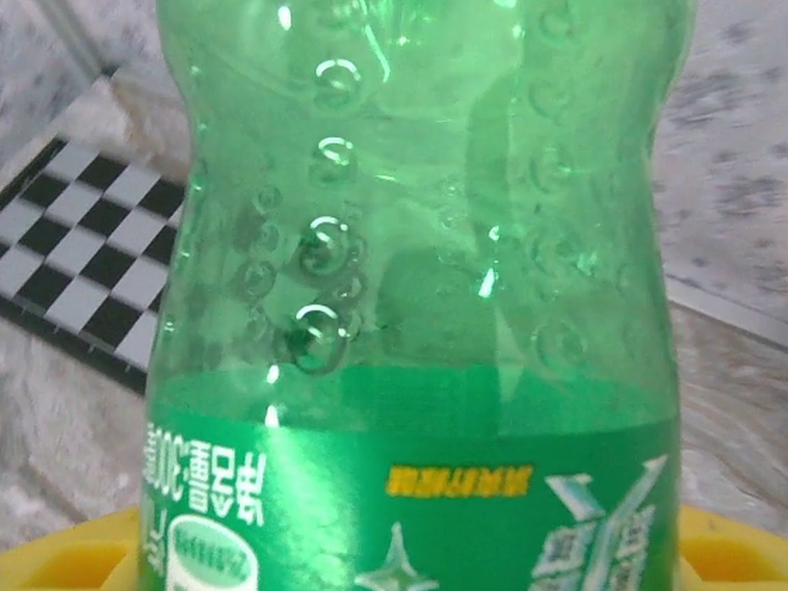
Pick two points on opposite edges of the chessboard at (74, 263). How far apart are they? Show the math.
Actual span ≈ 18.1 cm
Opposite edges: (35, 334), (131, 164)
Span in the image = √((131 - 35)² + (334 - 164)²) = 195 px
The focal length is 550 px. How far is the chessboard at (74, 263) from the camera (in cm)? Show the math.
Distance from the camera = focal length · actual span / span in the image = 550 · 18.1 / 195 = 51.1 cm
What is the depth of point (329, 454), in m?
0.049
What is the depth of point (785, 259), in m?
0.404
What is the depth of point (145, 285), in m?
0.458
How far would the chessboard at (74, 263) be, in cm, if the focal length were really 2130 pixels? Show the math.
Distance from the camera = focal length · actual span / span in the image = 2130 · 18.1 / 195 = 197.7 cm
